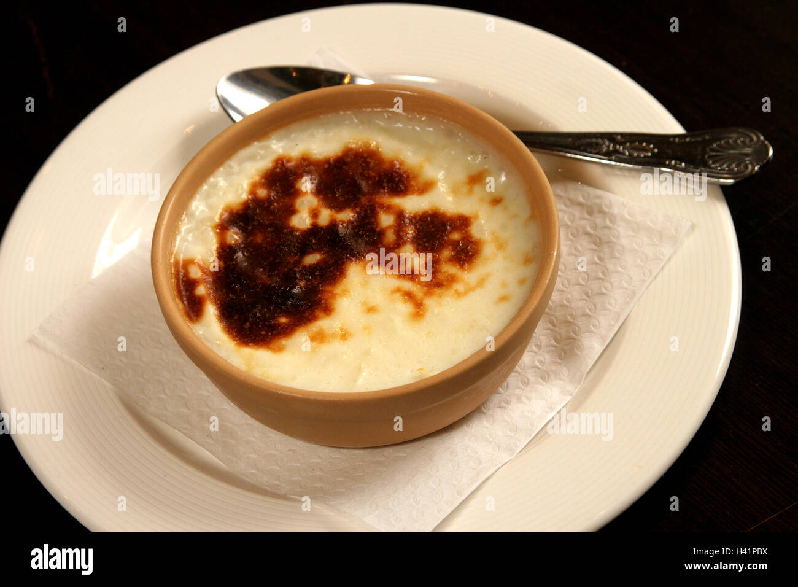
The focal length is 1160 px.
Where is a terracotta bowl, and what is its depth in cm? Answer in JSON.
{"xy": [378, 403], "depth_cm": 29.7}
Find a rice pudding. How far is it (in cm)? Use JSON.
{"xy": [358, 250], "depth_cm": 33.6}
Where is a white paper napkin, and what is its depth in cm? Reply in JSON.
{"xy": [406, 465], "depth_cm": 32.5}
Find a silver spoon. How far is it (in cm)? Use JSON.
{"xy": [579, 145], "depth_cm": 37.4}
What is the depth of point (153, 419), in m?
0.337
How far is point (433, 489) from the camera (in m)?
0.314
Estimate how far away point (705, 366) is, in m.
0.323
